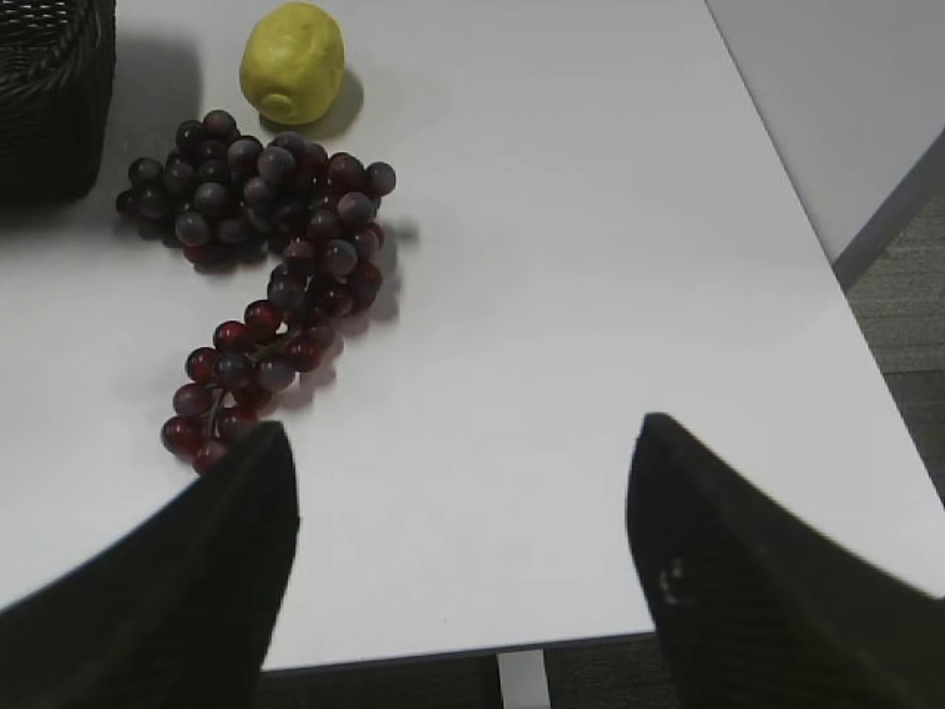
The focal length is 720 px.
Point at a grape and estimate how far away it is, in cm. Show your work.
Pixel: (276, 163)
Edge pixels: (259, 157), (292, 173)
Apparent size = sqrt((292 - 259)^2 + (173 - 157)^2) = 37 px
Real size: about 2.1 cm
Distance = focal length * real size / apparent size = 720 * 2.1 / 37 = 40.9 cm
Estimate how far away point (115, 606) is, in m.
0.07
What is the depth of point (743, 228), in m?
0.48
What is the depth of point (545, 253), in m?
0.47
